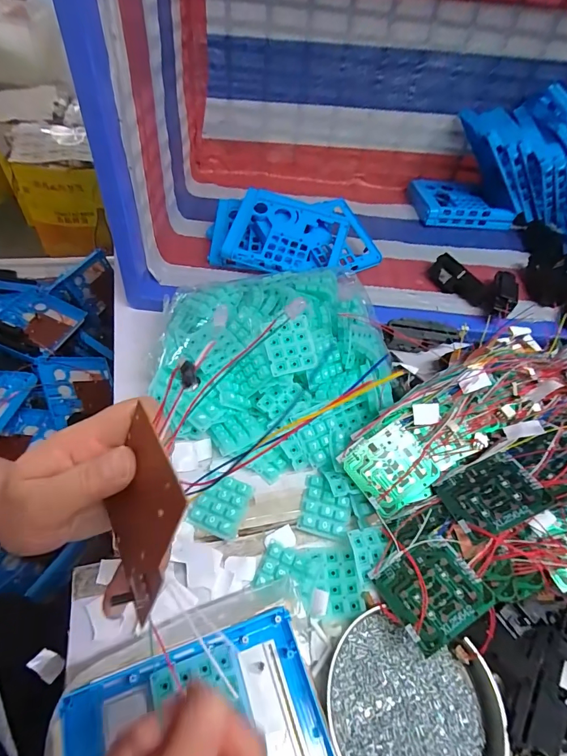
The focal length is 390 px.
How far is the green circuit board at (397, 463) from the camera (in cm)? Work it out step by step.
Opposite edges: (363, 437), (412, 505)
Real span ≈ 8.1 cm
Span in the image = √((412 - 363)² + (505 - 437)²) = 84 px
Distance = focal length × real span / span in the image = 390 × 8.1 / 84 = 37.6 cm
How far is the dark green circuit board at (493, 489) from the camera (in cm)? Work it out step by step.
Opposite edges: (453, 520), (528, 472)
Real span ≈ 7.7 cm
Span in the image = √((528 - 453)² + (520 - 472)²) = 89 px
Distance = focal length × real span / span in the image = 390 × 7.7 / 89 = 33.7 cm
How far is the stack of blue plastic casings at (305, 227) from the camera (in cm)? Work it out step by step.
Opposite edges: (208, 254), (381, 254)
Real span ≈ 26.1 cm
Span in the image = 381 - 208 = 173 px
Distance = focal length × real span / span in the image = 390 × 26.1 / 173 = 58.8 cm
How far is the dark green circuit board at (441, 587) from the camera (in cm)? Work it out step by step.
Opposite edges: (397, 553), (463, 633)
Real span ≈ 8.6 cm
Span in the image = √((463 - 397)² + (633 - 553)²) = 104 px
Distance = focal length × real span / span in the image = 390 × 8.6 / 104 = 32.2 cm
